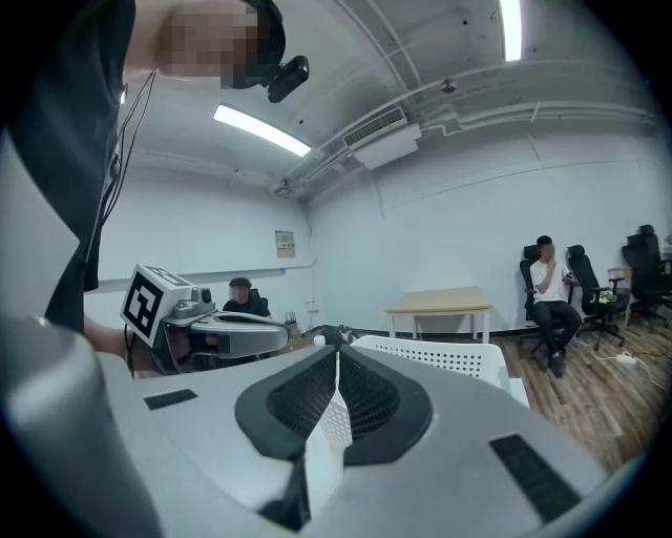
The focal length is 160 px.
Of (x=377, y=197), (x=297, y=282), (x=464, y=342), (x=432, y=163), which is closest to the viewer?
(x=464, y=342)

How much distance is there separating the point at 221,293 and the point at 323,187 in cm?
283.7

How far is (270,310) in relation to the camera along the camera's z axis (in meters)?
2.838

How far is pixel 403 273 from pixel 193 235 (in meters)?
3.312

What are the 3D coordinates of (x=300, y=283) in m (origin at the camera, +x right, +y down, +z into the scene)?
(-0.787, 0.340, 3.423)

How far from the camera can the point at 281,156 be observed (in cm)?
235.9

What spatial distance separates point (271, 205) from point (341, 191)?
57.40 inches

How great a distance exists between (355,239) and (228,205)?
7.741ft

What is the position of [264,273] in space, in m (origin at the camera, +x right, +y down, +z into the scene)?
(-1.368, 0.115, 2.847)

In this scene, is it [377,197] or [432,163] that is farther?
[377,197]

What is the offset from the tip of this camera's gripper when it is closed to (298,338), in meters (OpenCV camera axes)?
(-0.711, 1.289, 2.711)

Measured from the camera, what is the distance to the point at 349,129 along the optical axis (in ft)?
6.094

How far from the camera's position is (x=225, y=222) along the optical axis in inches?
91.17

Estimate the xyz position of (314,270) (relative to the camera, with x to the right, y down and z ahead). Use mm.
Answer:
(-517, 68, 3654)

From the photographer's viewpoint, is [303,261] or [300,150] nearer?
[300,150]

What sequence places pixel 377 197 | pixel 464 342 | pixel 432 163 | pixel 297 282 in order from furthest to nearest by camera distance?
pixel 297 282, pixel 377 197, pixel 432 163, pixel 464 342

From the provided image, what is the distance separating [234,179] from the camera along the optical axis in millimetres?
2198

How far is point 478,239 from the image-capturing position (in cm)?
168.7

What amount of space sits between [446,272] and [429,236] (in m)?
0.565

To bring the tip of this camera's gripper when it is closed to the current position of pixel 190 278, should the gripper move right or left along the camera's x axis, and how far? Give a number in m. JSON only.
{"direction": "left", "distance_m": 2.190}

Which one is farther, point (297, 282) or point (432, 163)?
point (297, 282)

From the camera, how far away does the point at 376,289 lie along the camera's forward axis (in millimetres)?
2707

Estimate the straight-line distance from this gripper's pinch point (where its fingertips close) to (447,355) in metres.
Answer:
0.364

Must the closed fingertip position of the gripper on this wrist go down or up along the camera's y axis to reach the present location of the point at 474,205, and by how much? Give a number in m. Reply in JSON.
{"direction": "up", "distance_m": 0.892}

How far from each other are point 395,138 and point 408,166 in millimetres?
625

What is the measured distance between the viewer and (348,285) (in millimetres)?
3086

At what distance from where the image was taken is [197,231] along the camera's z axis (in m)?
1.979
